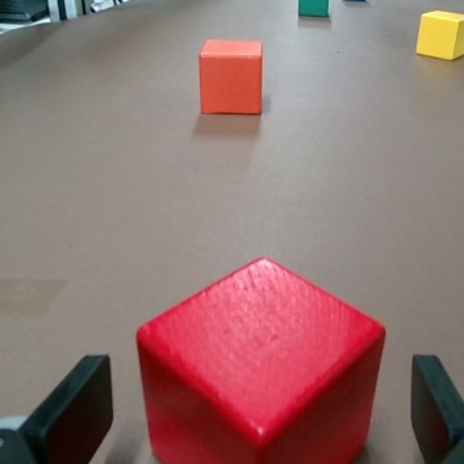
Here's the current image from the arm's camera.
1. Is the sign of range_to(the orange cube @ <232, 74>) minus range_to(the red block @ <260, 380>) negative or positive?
Positive
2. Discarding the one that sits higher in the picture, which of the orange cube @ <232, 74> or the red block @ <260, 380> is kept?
The red block
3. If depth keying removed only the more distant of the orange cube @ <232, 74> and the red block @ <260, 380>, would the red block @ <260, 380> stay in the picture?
Yes
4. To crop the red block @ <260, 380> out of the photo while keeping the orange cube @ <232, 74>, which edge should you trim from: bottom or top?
Bottom
